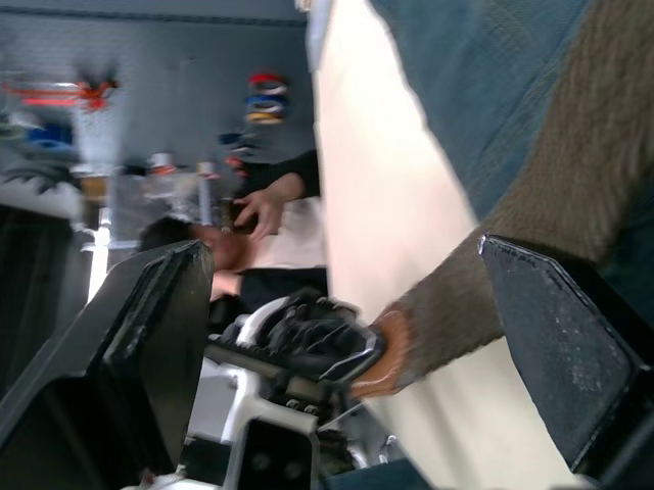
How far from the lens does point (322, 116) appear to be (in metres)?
0.63

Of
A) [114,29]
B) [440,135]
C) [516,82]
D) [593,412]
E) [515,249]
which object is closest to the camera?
[593,412]

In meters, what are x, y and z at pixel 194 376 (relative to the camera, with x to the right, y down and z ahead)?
(-0.028, 0.028, 0.082)

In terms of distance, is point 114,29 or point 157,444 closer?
point 157,444

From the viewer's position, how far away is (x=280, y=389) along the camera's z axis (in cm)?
20.3

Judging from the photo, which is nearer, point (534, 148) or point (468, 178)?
point (534, 148)

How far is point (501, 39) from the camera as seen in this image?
180 millimetres

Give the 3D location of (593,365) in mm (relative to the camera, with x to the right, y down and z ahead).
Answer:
(41, 19, 61)

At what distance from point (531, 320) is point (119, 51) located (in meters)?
1.03

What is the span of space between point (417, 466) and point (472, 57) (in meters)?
0.33

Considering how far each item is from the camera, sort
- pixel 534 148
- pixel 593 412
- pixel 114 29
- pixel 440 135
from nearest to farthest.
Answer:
1. pixel 593 412
2. pixel 534 148
3. pixel 440 135
4. pixel 114 29

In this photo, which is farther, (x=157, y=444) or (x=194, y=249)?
(x=194, y=249)

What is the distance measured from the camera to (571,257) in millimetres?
72

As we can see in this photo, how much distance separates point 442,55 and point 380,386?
191 millimetres

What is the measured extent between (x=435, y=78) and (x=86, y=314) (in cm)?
23.6

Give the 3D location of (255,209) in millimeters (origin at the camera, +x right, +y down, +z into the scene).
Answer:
(-174, -77, 962)

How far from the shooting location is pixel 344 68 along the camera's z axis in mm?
489

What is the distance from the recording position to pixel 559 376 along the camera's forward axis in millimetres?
70

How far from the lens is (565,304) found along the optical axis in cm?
6.7

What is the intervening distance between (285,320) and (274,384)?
3.4 centimetres

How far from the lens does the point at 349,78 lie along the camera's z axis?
0.47 metres

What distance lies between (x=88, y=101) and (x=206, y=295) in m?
1.14

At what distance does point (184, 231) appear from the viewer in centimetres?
106.8
